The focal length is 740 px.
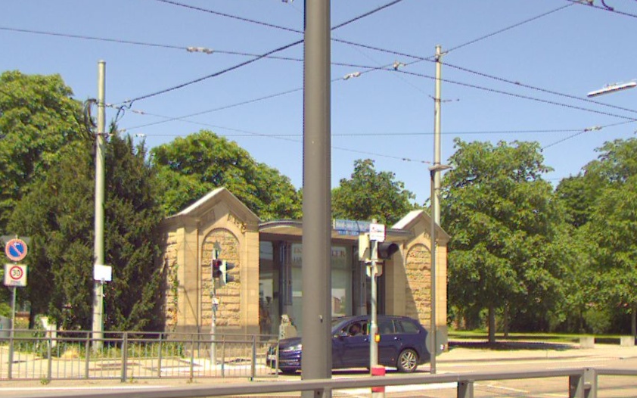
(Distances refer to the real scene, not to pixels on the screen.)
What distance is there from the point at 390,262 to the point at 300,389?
16370 millimetres

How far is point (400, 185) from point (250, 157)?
32.2ft

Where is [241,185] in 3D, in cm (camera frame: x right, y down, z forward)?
(-463, -77, 4429)

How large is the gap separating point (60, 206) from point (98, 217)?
1995mm

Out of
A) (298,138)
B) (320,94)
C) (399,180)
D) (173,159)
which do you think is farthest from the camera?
(173,159)

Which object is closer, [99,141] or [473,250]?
[99,141]

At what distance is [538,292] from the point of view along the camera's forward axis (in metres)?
34.0

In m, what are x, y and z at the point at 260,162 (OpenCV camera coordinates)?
(-3.83, -2.22, 48.53)

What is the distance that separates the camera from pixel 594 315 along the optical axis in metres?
62.7

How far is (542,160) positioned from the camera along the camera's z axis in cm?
3630

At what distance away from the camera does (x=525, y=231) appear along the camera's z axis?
33.4 metres

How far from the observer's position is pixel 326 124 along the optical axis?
2.83m

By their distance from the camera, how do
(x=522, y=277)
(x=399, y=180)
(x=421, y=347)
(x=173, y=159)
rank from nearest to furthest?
(x=421, y=347) → (x=522, y=277) → (x=399, y=180) → (x=173, y=159)

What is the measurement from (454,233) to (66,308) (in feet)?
58.4

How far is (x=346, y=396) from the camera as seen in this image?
12844 mm

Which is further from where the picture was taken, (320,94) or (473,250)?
(473,250)

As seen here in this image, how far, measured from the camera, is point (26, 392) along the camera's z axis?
9.76 metres

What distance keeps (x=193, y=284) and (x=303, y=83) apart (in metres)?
21.5

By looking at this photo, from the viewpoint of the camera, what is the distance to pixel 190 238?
23812 millimetres

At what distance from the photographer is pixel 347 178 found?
4218 cm

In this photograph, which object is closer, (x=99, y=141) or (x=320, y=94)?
(x=320, y=94)

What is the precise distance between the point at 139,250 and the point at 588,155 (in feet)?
133

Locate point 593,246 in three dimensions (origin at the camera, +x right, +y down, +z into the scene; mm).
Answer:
(14797, 2578, 42612)
